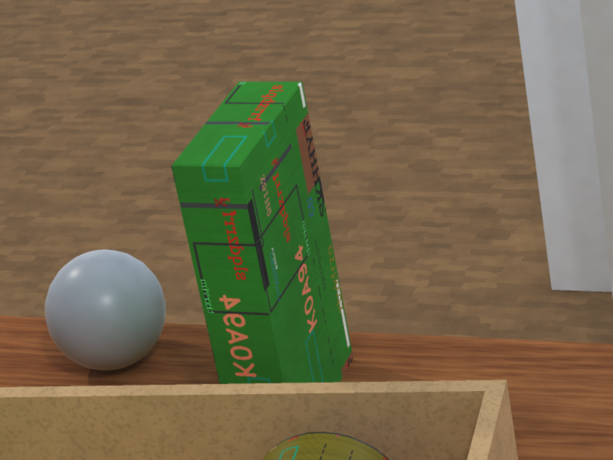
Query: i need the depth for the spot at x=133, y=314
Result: 1134 mm
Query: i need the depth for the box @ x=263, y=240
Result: 1017 mm
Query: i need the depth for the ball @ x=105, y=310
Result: 1129 mm
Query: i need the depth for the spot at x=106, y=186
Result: 3301 mm
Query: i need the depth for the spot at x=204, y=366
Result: 1157 mm
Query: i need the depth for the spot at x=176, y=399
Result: 997 mm
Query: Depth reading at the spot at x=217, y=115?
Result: 1039 mm
